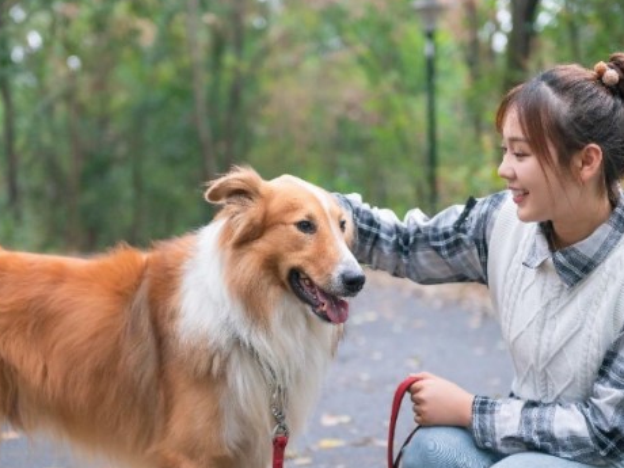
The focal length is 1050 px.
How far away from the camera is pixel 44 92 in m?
27.1

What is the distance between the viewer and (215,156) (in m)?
27.3

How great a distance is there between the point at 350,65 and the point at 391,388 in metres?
20.1

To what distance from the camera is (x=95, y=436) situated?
384 centimetres

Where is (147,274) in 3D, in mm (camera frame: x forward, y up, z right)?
(3801, -147, -594)

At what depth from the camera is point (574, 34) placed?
17.2 m

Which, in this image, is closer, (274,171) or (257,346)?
(257,346)

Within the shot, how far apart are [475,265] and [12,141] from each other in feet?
80.9

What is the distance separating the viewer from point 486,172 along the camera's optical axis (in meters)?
14.5

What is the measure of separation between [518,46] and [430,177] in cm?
261

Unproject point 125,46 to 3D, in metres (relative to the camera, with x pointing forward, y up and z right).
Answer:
(26.20, 4.60, -4.59)

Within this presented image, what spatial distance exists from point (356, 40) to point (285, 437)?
24.0 metres

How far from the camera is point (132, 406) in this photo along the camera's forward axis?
12.1 ft

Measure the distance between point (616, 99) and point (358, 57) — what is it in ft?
79.5

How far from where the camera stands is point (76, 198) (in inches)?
1086

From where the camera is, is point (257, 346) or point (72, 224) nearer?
point (257, 346)

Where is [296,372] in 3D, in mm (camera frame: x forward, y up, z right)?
(3572, -471, -53)

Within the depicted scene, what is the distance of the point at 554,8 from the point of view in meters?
17.9

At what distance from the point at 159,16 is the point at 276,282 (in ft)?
72.1

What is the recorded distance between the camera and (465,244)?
3430 millimetres

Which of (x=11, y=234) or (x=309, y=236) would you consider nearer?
(x=309, y=236)
